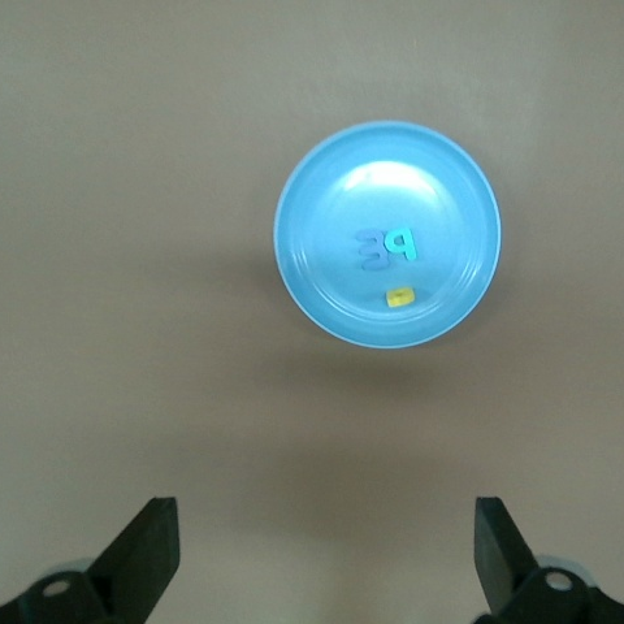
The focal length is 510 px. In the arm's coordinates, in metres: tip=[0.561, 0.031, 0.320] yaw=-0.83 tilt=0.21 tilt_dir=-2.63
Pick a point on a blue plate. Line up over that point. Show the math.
Blue plate: at (389, 224)
Spot straight below the gripper: (365, 284)
Error right in the image ≈ 0.023 m
Error up in the image ≈ 0.055 m
Image right, in the arm's axes = (cos(yaw), sin(yaw)) = (cos(-0.83), sin(-0.83)) = (0.675, -0.738)
Image up, in the arm's axes = (-sin(yaw), cos(yaw)) = (0.738, 0.675)
Move = error right × image right + error up × image up = 0.023 × (0.675, -0.738) + 0.055 × (0.738, 0.675) = (0.056, 0.020) m
Goal = tip + move = (0.561, 0.031) + (0.056, 0.020) = (0.617, 0.051) m
Distance to move = √(0.056² + 0.020²) = 0.059 m
Lined up before the move (within 0.02 m)? 0.059 ≥ 0.02, so no
